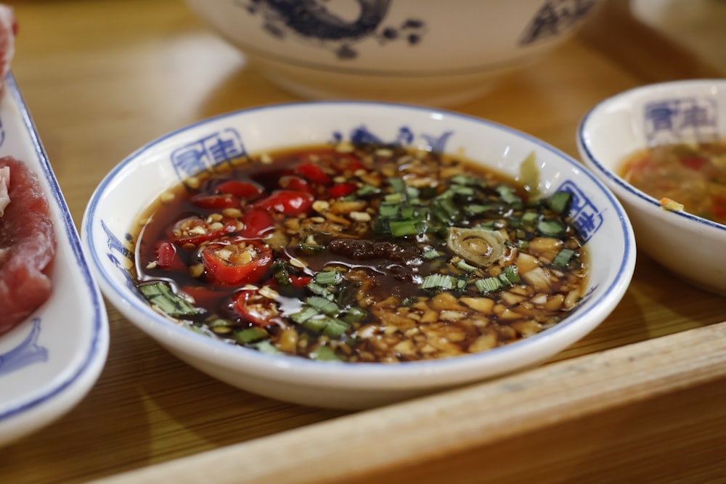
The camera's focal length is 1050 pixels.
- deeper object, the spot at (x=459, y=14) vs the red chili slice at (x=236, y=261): The spot at (x=459, y=14)
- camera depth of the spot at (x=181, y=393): 21 centimeters
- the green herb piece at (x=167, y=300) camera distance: 22 centimeters
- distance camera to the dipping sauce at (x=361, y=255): 24 centimeters
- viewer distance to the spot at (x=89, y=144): 30 centimeters
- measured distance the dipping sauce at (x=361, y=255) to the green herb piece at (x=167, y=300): 5 centimeters
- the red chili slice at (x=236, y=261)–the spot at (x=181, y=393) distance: 3 centimeters
